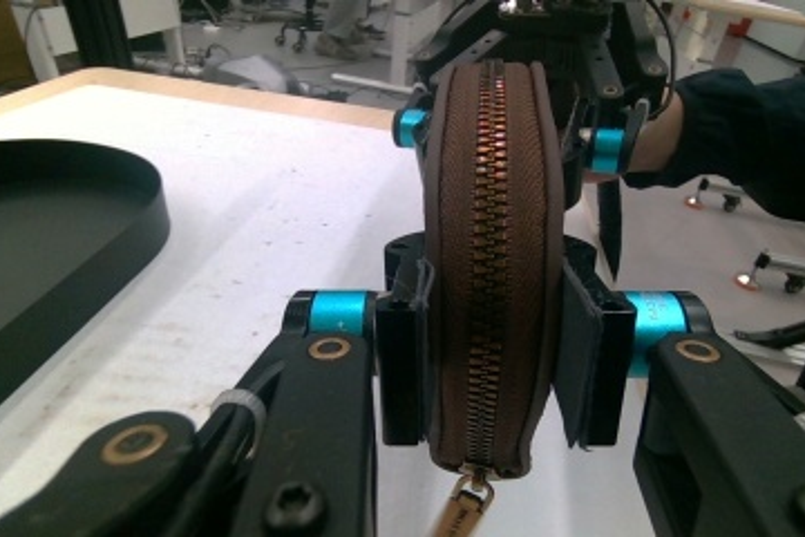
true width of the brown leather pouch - 0.022 m
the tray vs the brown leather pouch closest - the brown leather pouch
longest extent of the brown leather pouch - 0.088 m
